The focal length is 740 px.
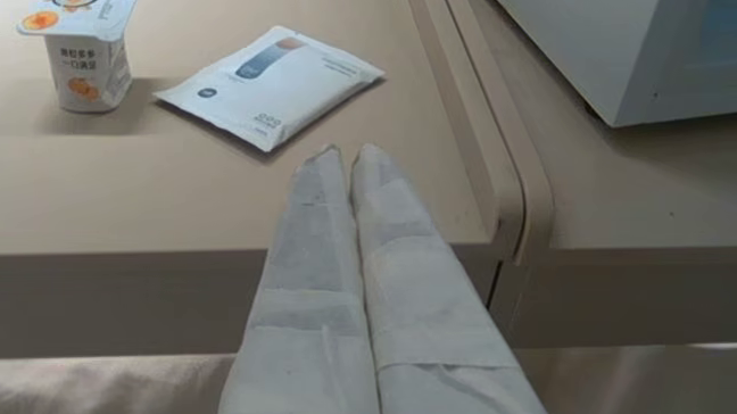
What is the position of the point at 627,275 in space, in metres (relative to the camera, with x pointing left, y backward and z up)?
(-0.140, -0.424, -0.038)

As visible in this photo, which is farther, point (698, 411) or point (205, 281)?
point (698, 411)

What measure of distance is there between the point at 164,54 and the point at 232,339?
21.7cm

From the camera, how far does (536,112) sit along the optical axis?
489mm

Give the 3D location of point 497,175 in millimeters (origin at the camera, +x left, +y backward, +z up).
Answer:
(-66, -400, 16)

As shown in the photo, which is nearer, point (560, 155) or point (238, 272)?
point (238, 272)

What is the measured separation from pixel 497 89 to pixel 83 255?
0.263m

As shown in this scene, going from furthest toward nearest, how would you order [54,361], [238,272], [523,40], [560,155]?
[54,361] → [523,40] → [560,155] → [238,272]

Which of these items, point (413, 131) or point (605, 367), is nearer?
point (413, 131)

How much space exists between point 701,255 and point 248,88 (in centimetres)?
28.4

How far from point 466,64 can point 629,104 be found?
10.1cm

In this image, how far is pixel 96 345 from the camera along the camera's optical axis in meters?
0.418

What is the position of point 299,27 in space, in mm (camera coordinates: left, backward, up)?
(54, -552, 134)

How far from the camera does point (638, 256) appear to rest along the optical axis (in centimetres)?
41.4

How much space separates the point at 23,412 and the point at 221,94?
0.398 meters

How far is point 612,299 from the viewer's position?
0.438 m

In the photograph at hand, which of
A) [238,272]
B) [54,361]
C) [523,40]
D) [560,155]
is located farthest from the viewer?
[54,361]

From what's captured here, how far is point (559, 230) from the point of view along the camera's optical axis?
41.2 cm

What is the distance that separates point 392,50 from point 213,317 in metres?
0.241

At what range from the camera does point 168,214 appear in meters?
0.394

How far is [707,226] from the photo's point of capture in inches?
16.73

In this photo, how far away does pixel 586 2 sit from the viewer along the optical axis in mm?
467

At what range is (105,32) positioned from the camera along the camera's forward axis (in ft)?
1.376
